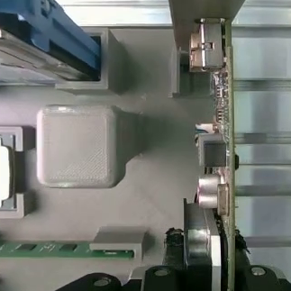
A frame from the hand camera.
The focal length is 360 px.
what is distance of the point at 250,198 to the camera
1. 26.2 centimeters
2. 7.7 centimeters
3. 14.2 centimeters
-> 1.
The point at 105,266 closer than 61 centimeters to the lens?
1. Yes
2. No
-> 1.
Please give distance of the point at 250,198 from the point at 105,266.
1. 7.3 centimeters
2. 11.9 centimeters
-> 2.
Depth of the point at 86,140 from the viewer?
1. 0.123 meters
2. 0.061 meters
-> 1.
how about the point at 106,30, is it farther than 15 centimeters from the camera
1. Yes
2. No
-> 1.
